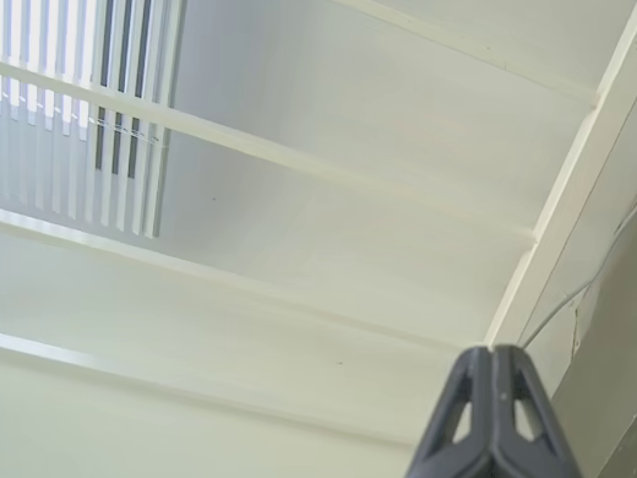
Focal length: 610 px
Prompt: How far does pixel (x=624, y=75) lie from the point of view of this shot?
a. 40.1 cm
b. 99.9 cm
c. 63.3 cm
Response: c

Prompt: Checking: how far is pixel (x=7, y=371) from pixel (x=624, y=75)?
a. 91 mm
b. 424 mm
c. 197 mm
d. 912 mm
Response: d

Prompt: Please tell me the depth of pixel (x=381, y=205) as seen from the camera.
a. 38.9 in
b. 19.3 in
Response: a

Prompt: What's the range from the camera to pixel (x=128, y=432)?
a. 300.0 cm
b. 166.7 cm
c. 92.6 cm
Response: c

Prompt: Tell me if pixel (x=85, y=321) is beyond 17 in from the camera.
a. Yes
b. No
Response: a

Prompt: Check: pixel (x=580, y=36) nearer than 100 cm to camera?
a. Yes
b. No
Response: a

